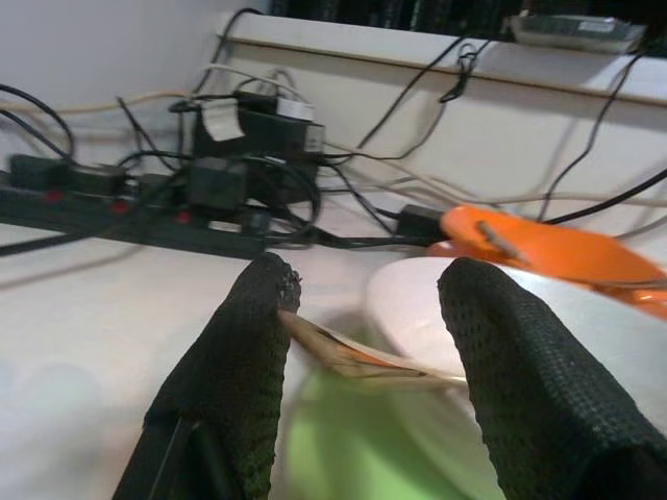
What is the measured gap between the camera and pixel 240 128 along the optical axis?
1.734 feet

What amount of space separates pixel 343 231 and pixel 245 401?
0.417 meters

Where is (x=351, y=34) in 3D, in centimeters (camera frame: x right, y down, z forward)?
(2.1, -28.7, 55.7)

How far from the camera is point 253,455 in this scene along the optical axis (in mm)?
66

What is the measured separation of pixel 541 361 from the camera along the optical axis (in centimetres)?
6.2

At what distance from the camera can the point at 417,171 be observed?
570 millimetres

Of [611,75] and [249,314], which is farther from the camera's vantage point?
[611,75]

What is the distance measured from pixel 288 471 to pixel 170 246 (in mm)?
254

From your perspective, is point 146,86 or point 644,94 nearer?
point 644,94

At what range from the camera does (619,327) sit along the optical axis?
207mm

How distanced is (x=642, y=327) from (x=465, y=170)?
1.223 feet

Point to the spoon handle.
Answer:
(350,359)

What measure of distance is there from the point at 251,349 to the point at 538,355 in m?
0.045

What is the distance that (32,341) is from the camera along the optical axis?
212 millimetres

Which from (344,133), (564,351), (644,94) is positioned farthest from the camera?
(344,133)

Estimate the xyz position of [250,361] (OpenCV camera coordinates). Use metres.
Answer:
(-0.014, 0.018, 0.067)

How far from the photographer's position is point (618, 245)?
39.6 centimetres

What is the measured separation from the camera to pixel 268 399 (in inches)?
2.88
